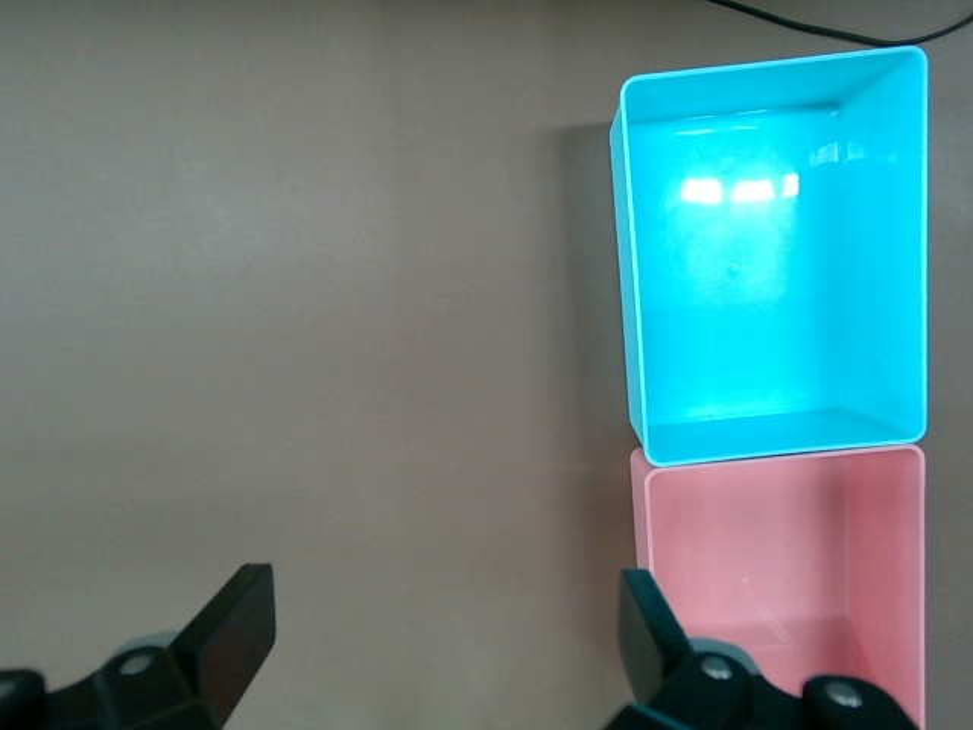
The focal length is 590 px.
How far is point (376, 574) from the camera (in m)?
0.63
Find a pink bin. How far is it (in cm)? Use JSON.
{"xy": [785, 558], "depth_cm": 62.1}
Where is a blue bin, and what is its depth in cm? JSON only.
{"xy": [771, 178], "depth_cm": 57.1}
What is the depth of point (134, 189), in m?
0.58
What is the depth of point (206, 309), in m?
0.59
